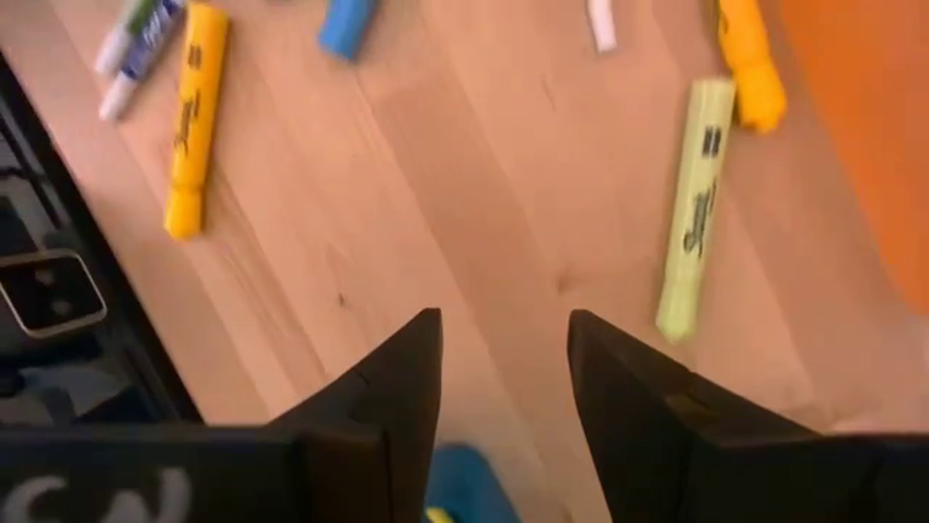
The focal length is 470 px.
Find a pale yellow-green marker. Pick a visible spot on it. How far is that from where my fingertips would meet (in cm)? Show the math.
Where the fingertips would meet: pixel (512, 341), depth ≈ 10.9 cm
Pale yellow-green marker: pixel (694, 208), depth ≈ 21.6 cm
Forward = object depth − fingertip depth = 21.6 − 10.9 = 10.7 cm
Right of the fingertips ≈ 9.4 cm
Down from the fingertips ≈ -4.2 cm
Distance = √(forward² + right² + down²) = √(10.7² + 9.4² + (-4.2)²) = 14.8 cm
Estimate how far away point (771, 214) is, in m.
0.225
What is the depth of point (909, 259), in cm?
21.8
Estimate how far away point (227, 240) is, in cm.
27.2
